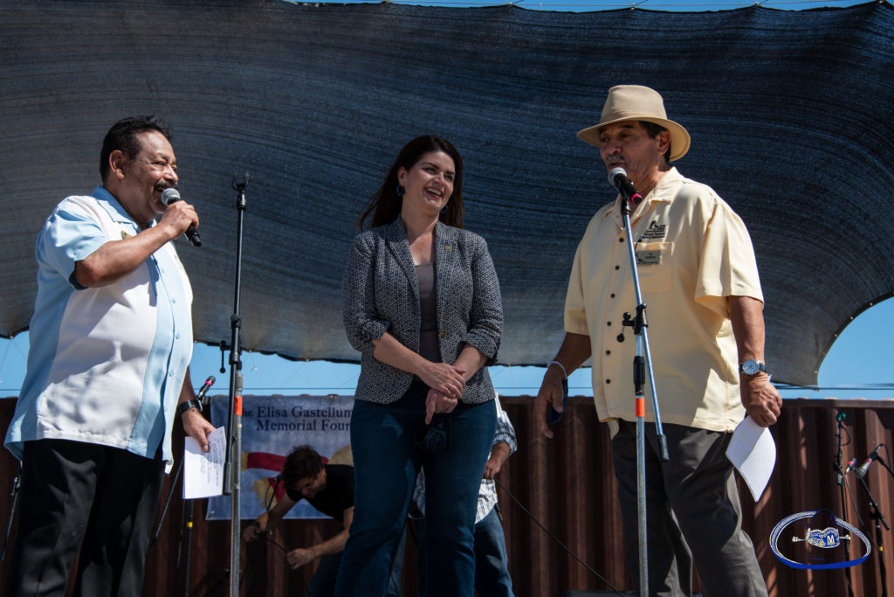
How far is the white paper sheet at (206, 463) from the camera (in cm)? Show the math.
Opposite edges: (216, 428), (213, 497)
Physical size ≈ 21.3 cm
Size in pixels = sqrt((216 - 213)^2 + (497 - 428)^2) = 69 px
Focal length ≈ 820 px
Distance = focal length * physical size / size in pixels = 820 * 21.3 / 69 = 253.1 cm
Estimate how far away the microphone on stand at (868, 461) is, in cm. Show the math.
Opposite edges: (854, 472), (886, 462)
Physical size ≈ 19.7 cm
Size in pixels = sqrt((886 - 854)^2 + (472 - 462)^2) = 34 px
Distance = focal length * physical size / size in pixels = 820 * 19.7 / 34 = 475.1 cm
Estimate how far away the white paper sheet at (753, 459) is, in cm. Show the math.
Opposite edges: (748, 416), (755, 502)
Physical size ≈ 24.6 cm
Size in pixels = sqrt((755 - 748)^2 + (502 - 416)^2) = 86 px
Distance = focal length * physical size / size in pixels = 820 * 24.6 / 86 = 234.6 cm
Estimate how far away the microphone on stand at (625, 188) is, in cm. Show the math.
Opposite edges: (612, 168), (638, 203)
Physical size ≈ 13.6 cm
Size in pixels = sqrt((638 - 612)^2 + (203 - 168)^2) = 44 px
Distance = focal length * physical size / size in pixels = 820 * 13.6 / 44 = 253.5 cm
